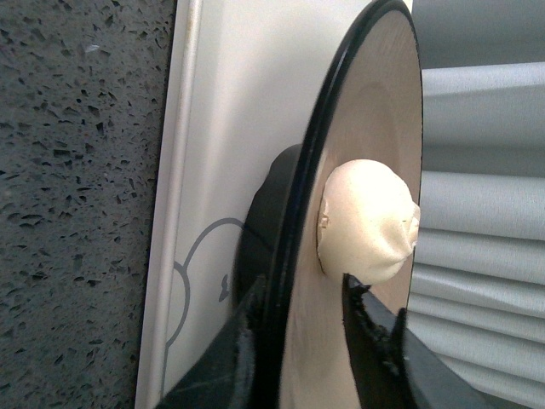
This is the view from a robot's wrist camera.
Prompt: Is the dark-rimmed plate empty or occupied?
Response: Occupied

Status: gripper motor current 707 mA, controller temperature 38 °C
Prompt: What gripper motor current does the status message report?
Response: The gripper motor current is 707 mA.

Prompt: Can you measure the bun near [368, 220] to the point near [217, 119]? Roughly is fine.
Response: Around 7 cm.

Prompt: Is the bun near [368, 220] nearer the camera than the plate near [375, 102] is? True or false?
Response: True.

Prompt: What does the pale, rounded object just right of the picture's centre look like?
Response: A bun

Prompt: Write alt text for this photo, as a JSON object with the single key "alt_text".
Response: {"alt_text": "Close-up from a gripper camera of a pale bun on a dark-rimmed plate, with a speckled dark surface on the left and a white ribbed surface on the right."}

